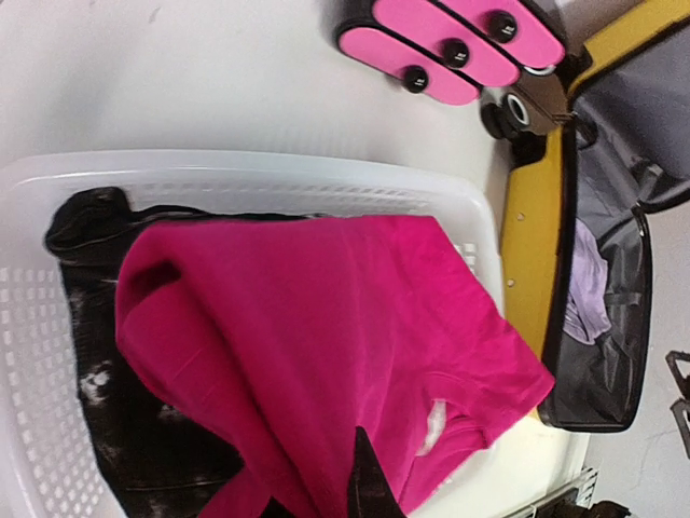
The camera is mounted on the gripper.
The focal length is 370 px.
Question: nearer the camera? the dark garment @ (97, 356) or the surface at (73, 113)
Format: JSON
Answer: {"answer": "dark garment @ (97, 356)"}

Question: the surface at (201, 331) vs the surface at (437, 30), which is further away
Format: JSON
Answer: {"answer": "surface at (437, 30)"}

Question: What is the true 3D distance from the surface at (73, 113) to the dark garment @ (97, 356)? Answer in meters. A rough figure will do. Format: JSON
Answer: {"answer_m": 0.18}

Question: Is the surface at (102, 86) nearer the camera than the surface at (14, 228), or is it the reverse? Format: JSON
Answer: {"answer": "surface at (14, 228)"}

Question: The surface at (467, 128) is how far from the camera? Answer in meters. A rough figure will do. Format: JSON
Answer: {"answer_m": 0.44}

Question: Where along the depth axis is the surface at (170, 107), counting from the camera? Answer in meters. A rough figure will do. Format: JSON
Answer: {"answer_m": 0.26}

